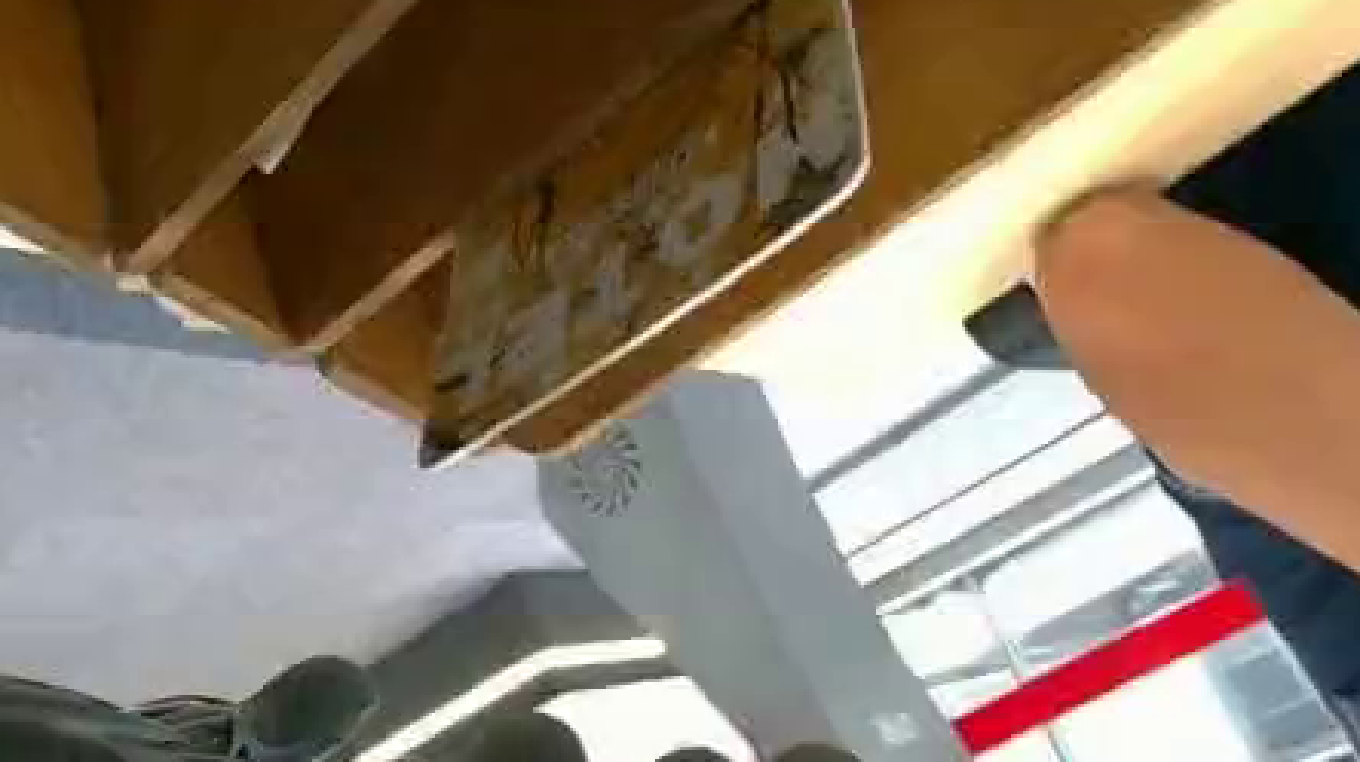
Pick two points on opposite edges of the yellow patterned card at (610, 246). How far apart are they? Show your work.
Real size ≈ 5.4 cm
Opposite edges: (432, 387), (855, 53)
Size in pixels = √((855 - 432)² + (387 - 53)²) = 539 px
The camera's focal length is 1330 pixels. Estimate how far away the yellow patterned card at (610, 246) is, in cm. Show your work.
Depth = focal length × real size / size in pixels = 1330 × 5.4 / 539 = 13.3 cm
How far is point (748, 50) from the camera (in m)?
0.130
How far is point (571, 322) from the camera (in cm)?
12.5
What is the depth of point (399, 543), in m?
2.766
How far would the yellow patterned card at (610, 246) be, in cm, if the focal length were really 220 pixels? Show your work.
Depth = focal length × real size / size in pixels = 220 × 5.4 / 539 = 2.2 cm
